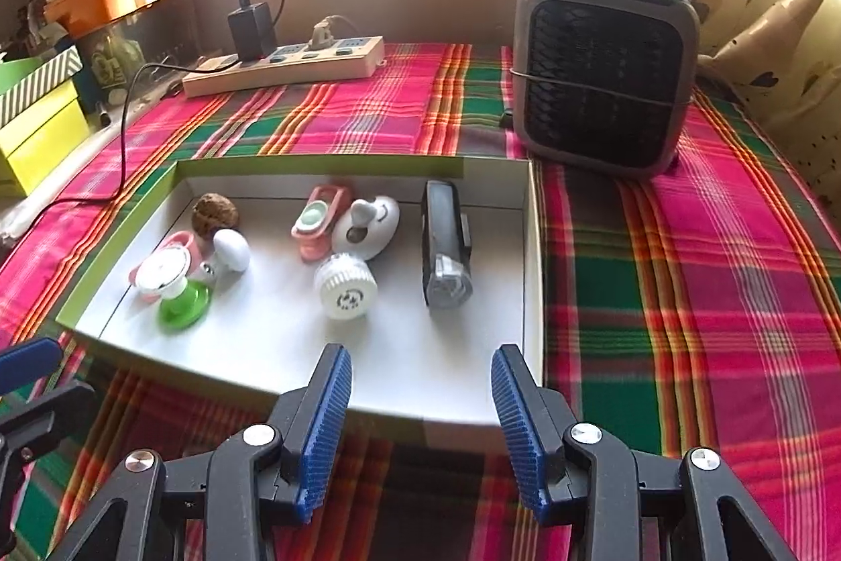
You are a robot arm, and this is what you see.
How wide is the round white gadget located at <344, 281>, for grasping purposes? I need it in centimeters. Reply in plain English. 2.5 cm wide.
